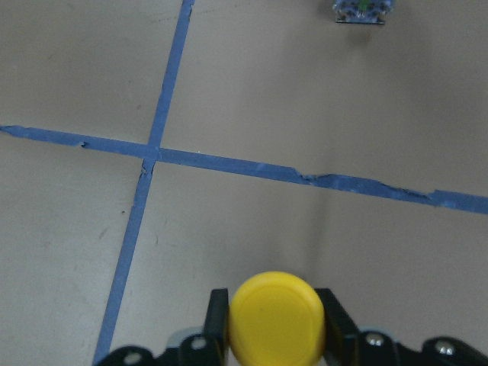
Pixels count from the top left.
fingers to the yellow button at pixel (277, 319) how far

about 1.4 centimeters

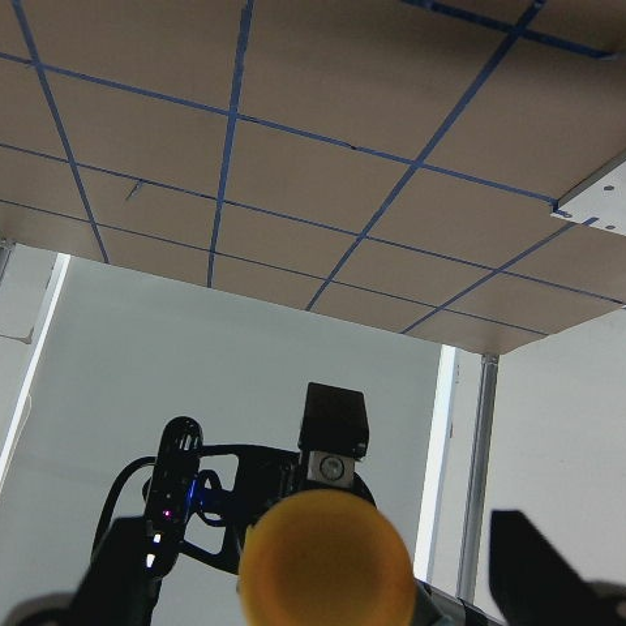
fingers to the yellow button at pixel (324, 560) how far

about 1.5 centimeters

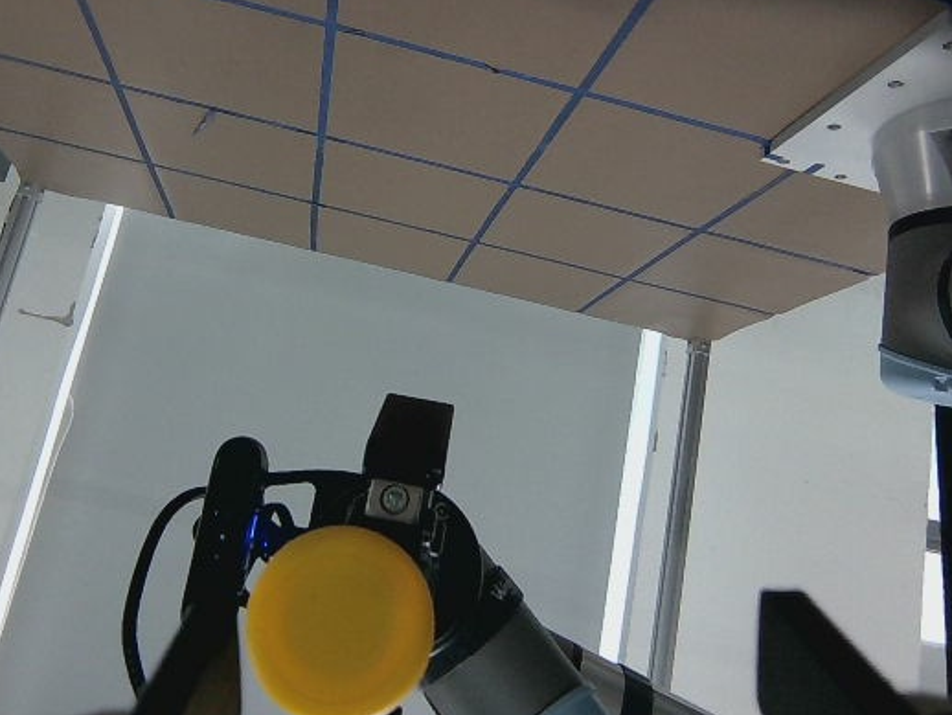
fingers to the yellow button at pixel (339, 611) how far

about 6.9 centimeters

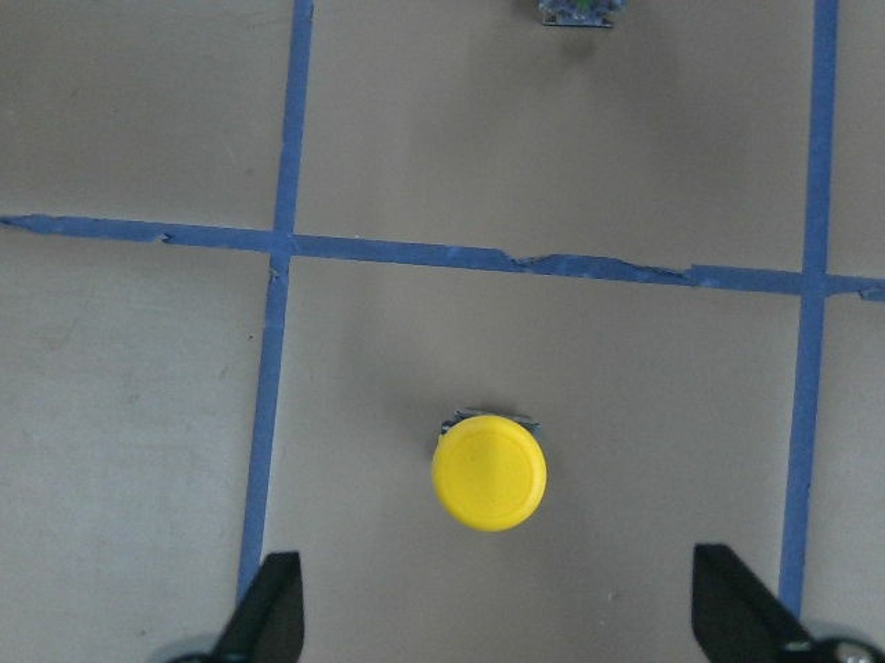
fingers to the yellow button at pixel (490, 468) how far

about 8.9 centimeters

